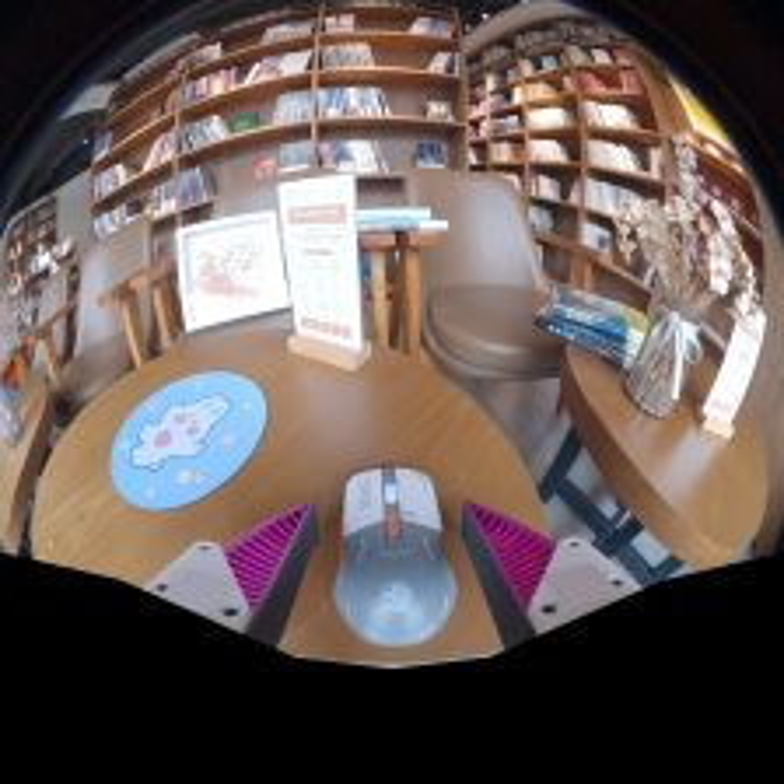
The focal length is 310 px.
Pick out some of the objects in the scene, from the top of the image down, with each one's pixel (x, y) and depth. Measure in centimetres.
book: [428, 155]; 144.2 cm
book: [264, 166]; 136.9 cm
white sign with wooden base: [316, 215]; 27.2 cm
book: [540, 218]; 227.6 cm
wooden side table: [411, 243]; 57.4 cm
white picture frame: [229, 267]; 66.6 cm
brown leather chair: [484, 285]; 92.4 cm
book: [600, 313]; 41.6 cm
book: [544, 320]; 44.1 cm
blue round mouse pad: [180, 446]; 24.6 cm
gray computer mouse: [393, 579]; 13.4 cm

